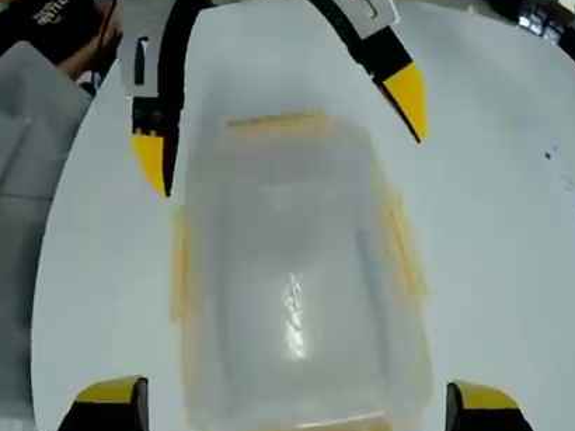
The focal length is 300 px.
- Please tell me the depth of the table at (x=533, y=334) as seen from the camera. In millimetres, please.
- about 162 mm
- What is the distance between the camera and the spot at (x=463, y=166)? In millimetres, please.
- about 246 mm
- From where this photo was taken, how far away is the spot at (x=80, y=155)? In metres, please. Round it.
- about 0.29 m
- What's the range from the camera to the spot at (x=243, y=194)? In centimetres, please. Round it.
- about 24 cm
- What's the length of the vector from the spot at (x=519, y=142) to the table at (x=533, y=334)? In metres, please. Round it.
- about 0.22 m
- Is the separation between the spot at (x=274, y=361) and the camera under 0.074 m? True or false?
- false
